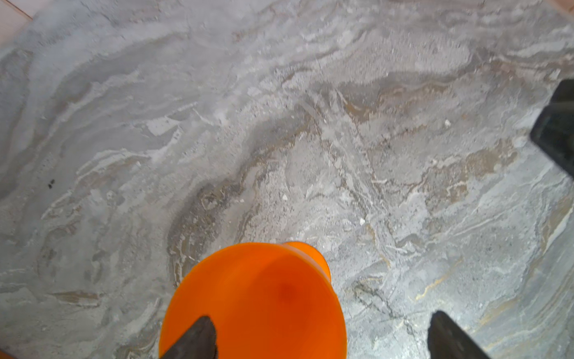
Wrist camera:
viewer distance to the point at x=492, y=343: 254 mm
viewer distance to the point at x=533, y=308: 253 mm
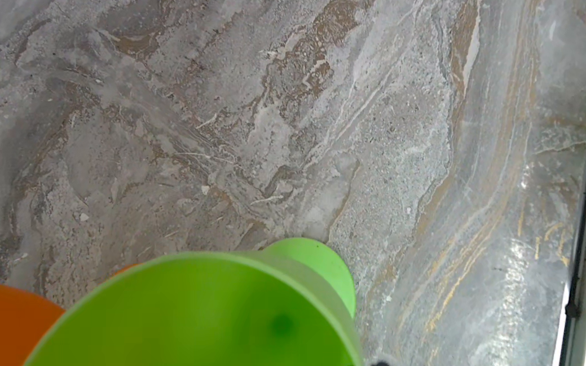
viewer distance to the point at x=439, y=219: 242 mm
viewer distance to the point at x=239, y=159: 278 mm
